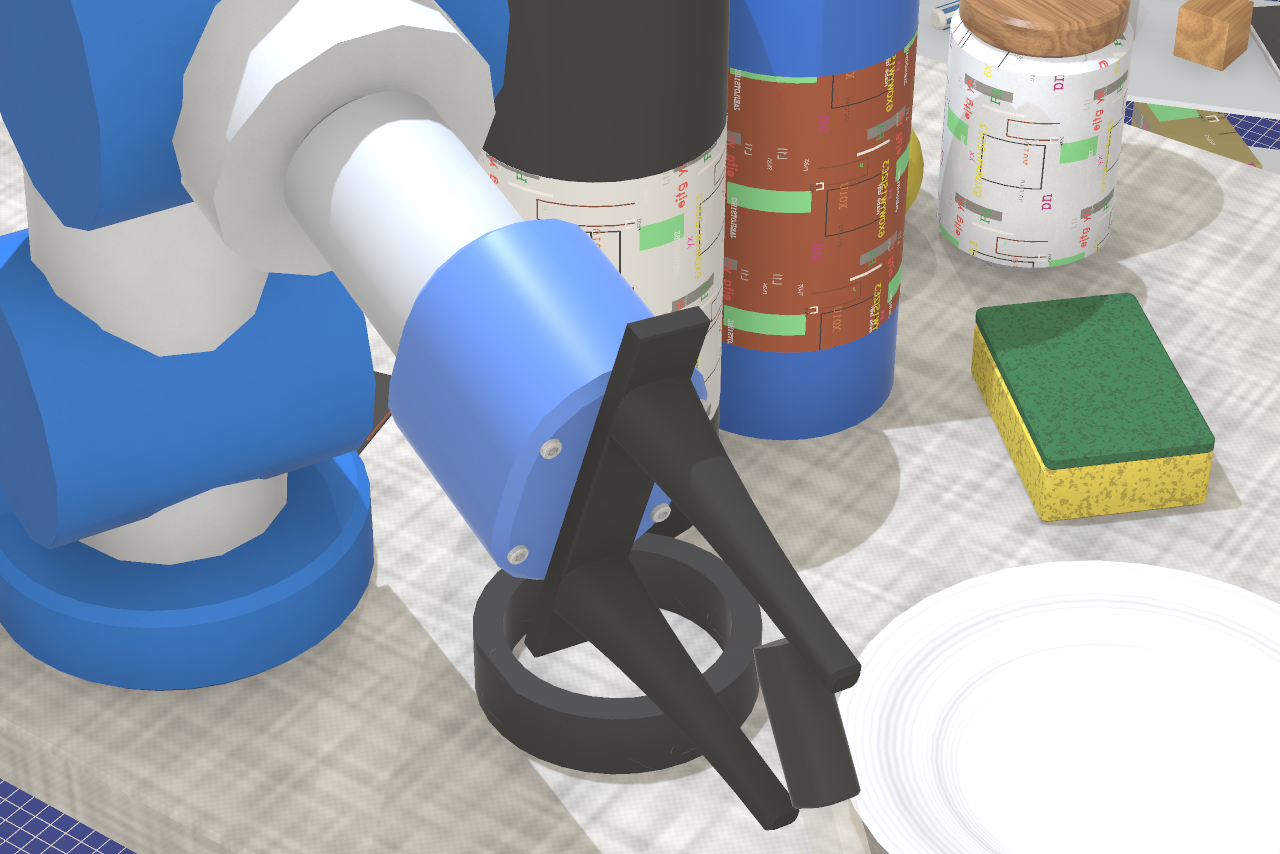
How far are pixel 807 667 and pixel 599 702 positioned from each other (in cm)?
34.1

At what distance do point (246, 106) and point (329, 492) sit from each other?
1.105ft

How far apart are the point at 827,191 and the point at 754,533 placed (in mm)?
434

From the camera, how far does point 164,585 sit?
3.230 feet

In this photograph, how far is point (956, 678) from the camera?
0.988 meters

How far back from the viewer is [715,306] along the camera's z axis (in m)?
1.024

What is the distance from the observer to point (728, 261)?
106.7 cm

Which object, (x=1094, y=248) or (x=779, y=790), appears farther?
(x=1094, y=248)

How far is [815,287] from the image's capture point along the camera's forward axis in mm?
1068

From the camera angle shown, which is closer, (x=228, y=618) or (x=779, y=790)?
(x=779, y=790)

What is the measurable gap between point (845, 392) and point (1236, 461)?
0.146 m

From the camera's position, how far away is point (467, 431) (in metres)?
0.664

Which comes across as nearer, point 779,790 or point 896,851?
point 779,790

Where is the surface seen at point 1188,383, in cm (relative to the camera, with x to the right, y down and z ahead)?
(21.0, -1.7, 113.8)

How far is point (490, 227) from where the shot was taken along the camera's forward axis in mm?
690

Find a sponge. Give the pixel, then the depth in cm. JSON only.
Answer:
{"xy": [1091, 407], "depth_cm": 107.4}

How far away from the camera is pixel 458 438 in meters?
0.668

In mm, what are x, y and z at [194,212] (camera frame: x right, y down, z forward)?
(-135, -65, 904)
